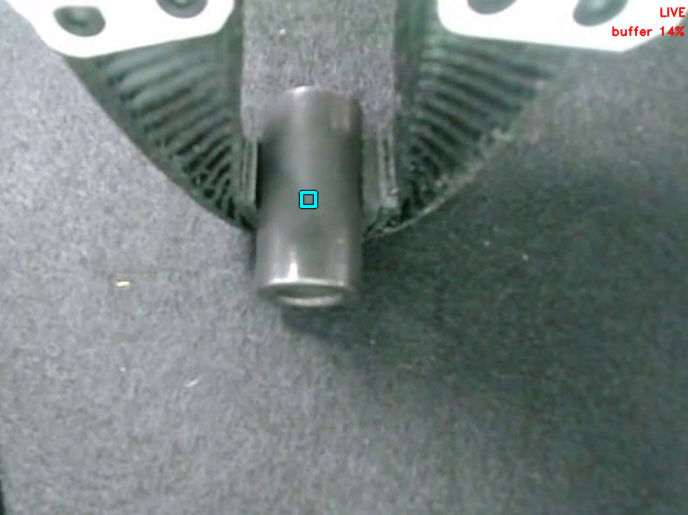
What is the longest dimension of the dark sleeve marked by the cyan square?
3.9 centimeters

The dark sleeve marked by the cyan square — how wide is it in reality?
1.9 centimeters

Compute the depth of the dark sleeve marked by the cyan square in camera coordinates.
11.3 centimeters

